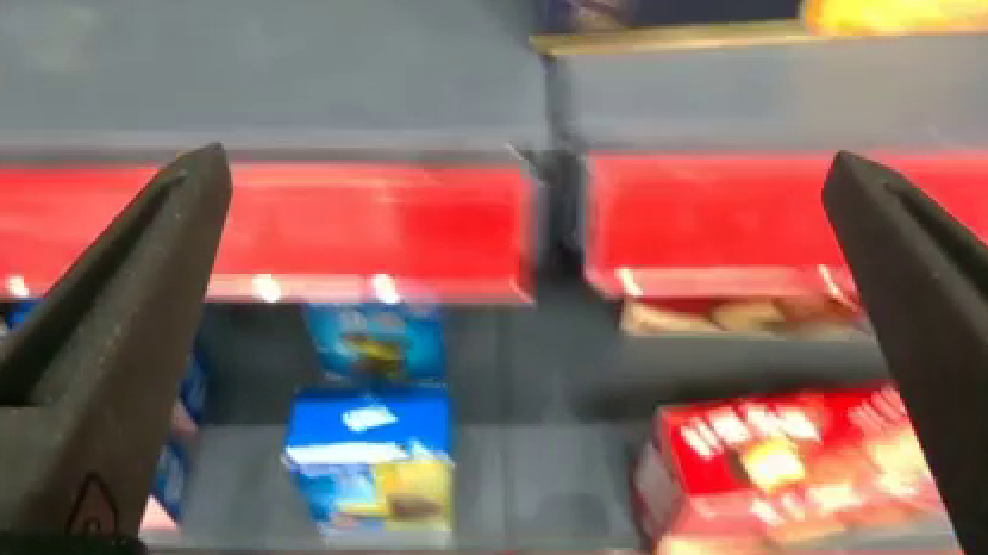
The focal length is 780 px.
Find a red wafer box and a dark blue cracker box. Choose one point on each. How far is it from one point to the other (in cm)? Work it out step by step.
Red wafer box: pixel (770, 472), depth: about 45.9 cm
Dark blue cracker box: pixel (367, 437), depth: about 46.0 cm
Offset across the image: about 23.9 cm
Depth offset = 46.0 - 45.9 = 0.1 cm
Distance = sqrt(offset across the image^2 + depth offset^2) = sqrt(23.9^2 + 0.1^2) = 23.9 cm
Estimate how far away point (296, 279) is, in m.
0.238
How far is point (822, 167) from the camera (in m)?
0.217
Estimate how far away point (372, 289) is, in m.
0.239
